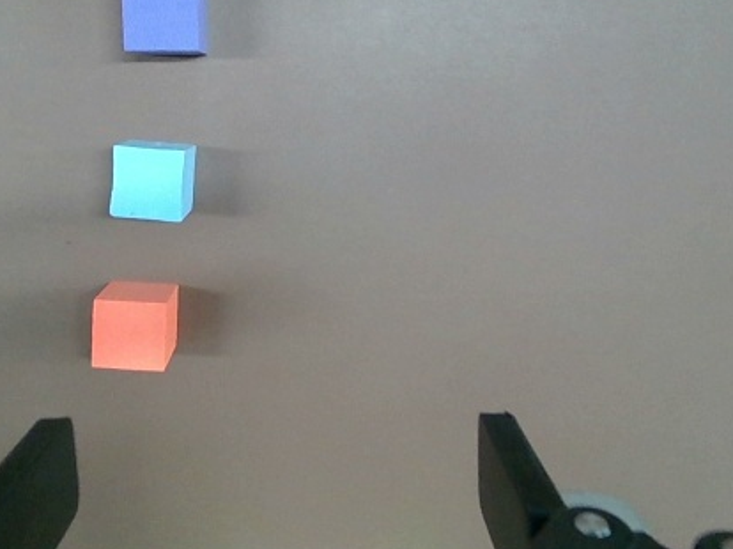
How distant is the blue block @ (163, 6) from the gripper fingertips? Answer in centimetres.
44.0 centimeters.
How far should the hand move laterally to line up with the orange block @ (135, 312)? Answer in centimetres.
Left by 14.4 centimeters.
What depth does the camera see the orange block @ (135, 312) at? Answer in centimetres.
57.7 centimeters.
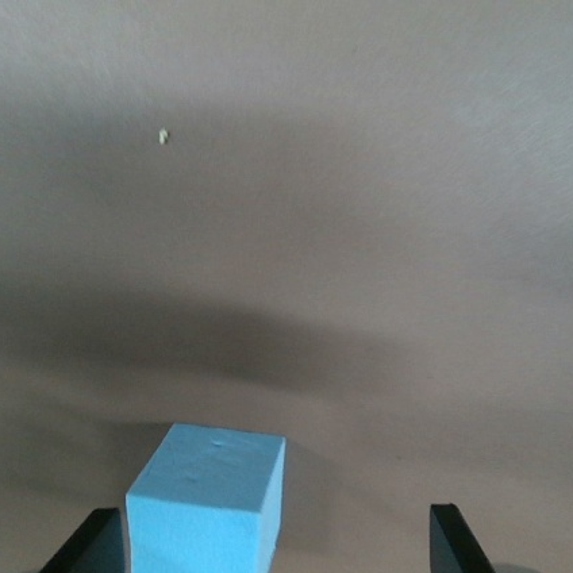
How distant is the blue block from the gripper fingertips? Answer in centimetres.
5.8 centimeters.
